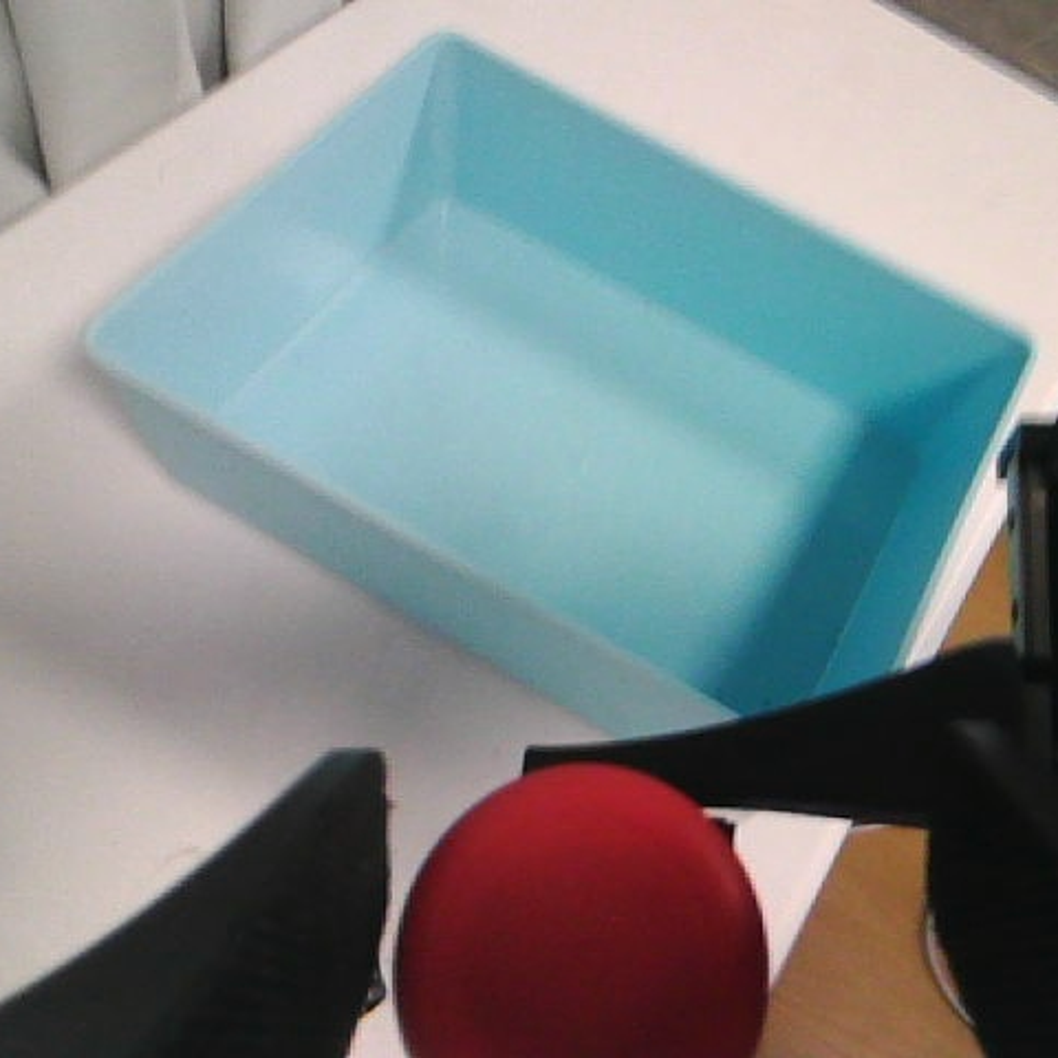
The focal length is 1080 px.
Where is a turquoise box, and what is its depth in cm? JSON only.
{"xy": [585, 406], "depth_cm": 52.2}
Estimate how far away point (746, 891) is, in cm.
10.6
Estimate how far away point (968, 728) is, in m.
0.109
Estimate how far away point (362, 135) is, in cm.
47.8
